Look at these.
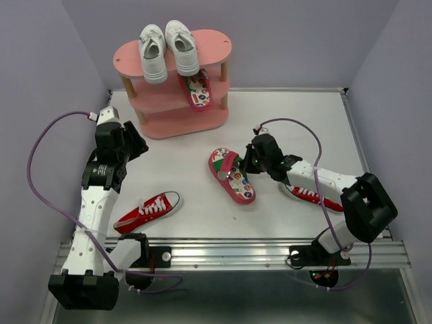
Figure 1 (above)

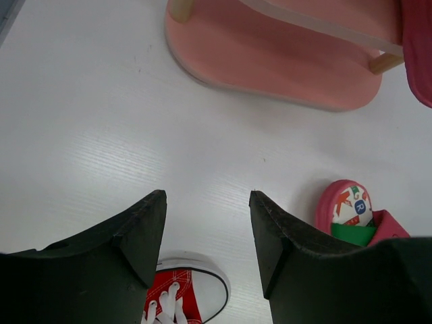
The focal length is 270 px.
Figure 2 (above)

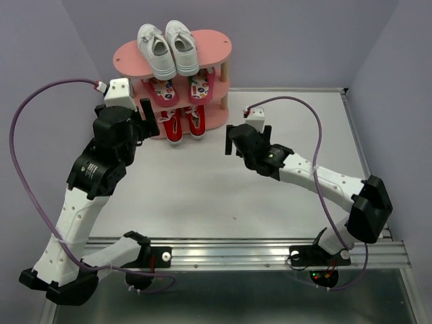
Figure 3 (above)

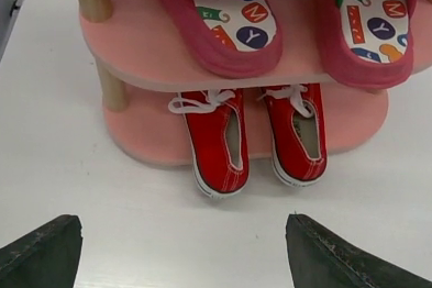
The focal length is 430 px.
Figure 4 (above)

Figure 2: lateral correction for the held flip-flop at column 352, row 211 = Right.
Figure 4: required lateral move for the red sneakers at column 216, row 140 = Right.
